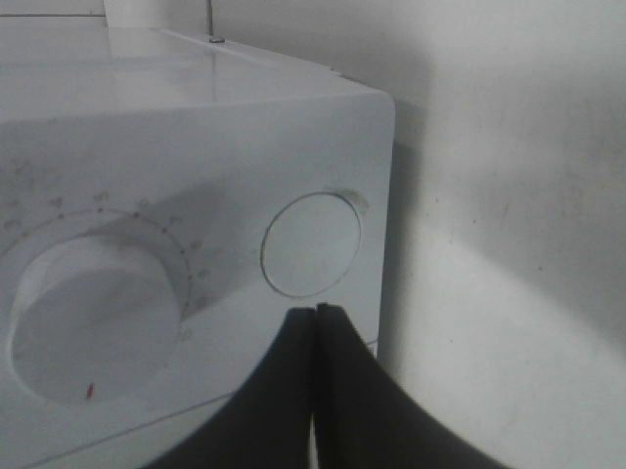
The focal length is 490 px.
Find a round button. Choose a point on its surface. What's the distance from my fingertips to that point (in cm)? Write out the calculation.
Where the fingertips would meet: at (313, 342), depth ≈ 12.0 cm
Round button: at (311, 245), depth ≈ 15.2 cm
Ahead = object depth − fingertip depth = 15.2 − 12.0 = 3.2 cm
Right of the fingertips ≈ -0.1 cm
Down from the fingertips ≈ -2.2 cm
Total distance = √(ahead² + right² + down²) = √(3.2² + (-0.1)² + (-2.2)²) = 3.9 cm
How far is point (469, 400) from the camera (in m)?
0.166
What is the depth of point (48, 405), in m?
0.130
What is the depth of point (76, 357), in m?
0.112
